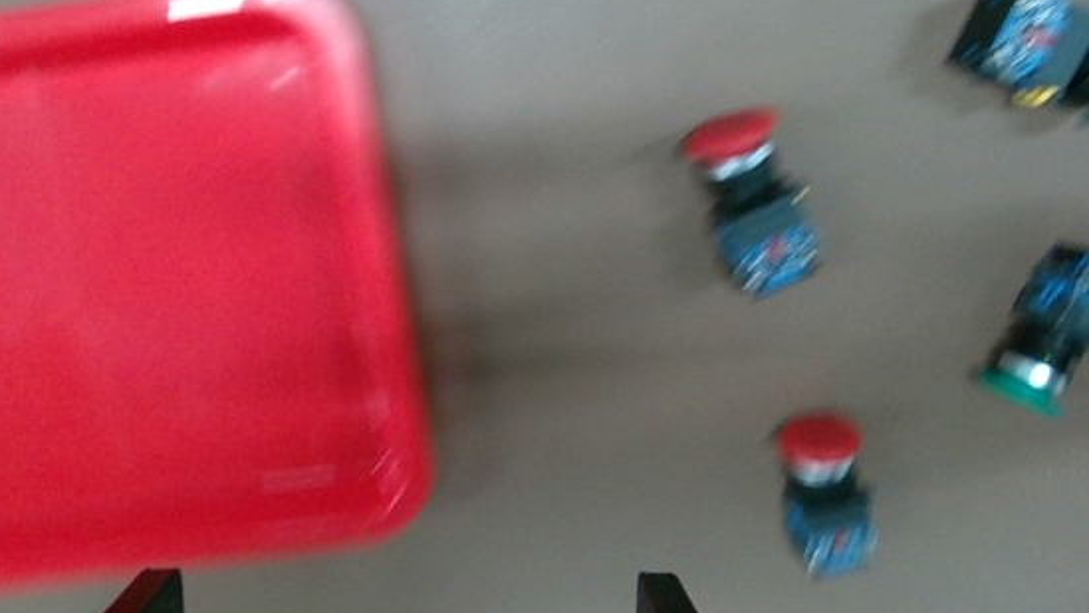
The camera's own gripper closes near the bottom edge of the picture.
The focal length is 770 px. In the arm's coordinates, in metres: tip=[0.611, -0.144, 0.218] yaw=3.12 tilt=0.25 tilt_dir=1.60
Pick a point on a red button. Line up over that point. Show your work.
Red button: at (728, 135)
Going straight down, the gripper lands at: (432, 278)
Offset right in the image ~ 0.131 m
Offset up in the image ~ 0.067 m
Image right, in the arm's axes = (cos(yaw), sin(yaw)) = (cos(3.12), sin(3.12)) = (-1.000, 0.022)
Image up, in the arm's axes = (-sin(yaw), cos(yaw)) = (-0.022, -1.000)
Move = offset right * image right + offset up * image up = 0.131 * (-1.000, 0.022) + 0.067 * (-0.022, -1.000) = (-0.132, -0.064) m
Target = tip + move = (0.611, -0.144) + (-0.132, -0.064) = (0.479, -0.208) m
Length of the move = sqrt((-0.132)**2 + (-0.064)**2) = 0.147 m
Lined up before the move (within 0.02 m)? 0.147 >= 0.02, so no
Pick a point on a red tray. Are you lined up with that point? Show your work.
Red tray: at (118, 340)
Going straight down, the gripper lands at: (432, 278)
Offset right in the image ~ -0.154 m
Offset up in the image ~ -0.027 m
Image right, in the arm's axes = (cos(yaw), sin(yaw)) = (cos(3.12), sin(3.12)) = (-1.000, 0.022)
Image up, in the arm's axes = (-sin(yaw), cos(yaw)) = (-0.022, -1.000)
Move = offset right * image right + offset up * image up = -0.154 * (-1.000, 0.022) + (-0.027) * (-0.022, -1.000) = (0.155, 0.024) m
Target = tip + move = (0.611, -0.144) + (0.155, 0.024) = (0.766, -0.120) m
Length of the move = sqrt(0.155**2 + 0.024**2) = 0.157 m
Lined up (within 0.02 m)? 0.157 >= 0.02, so no
